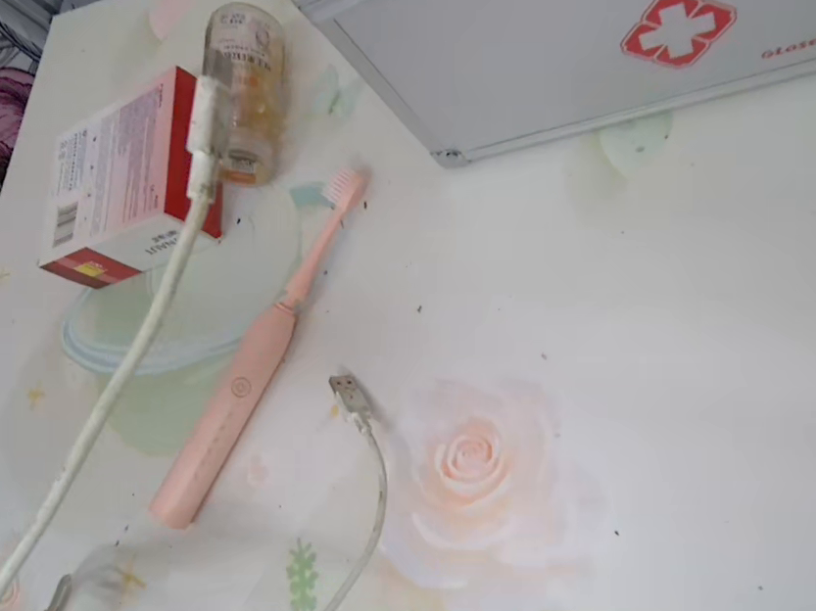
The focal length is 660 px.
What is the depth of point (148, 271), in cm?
47.9
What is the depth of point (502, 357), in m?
0.320
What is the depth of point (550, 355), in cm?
30.8
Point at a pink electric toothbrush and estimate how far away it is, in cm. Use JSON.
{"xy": [264, 345], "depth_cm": 37.8}
